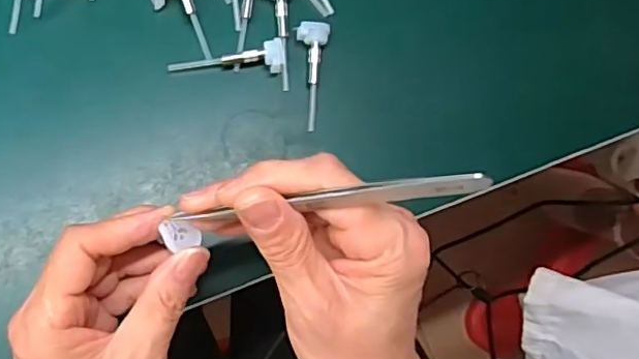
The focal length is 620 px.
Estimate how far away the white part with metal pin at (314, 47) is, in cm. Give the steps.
Opposite edges: (326, 22), (308, 131)
Physical span parallel to the image plane ~ 6.4 cm
Apparent span = sqrt((326 - 308)**2 + (131 - 22)**2) = 110 px
Depth = focal length * physical span / apparent span = 620 * 6.4 / 110 = 36.1 cm
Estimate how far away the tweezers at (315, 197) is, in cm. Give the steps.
Opposite edges: (176, 218), (493, 181)
Physical span parallel to the image plane ~ 12.4 cm
Apparent span = sqrt((493 - 176)**2 + (218 - 181)**2) = 319 px
Depth = focal length * physical span / apparent span = 620 * 12.4 / 319 = 24.1 cm
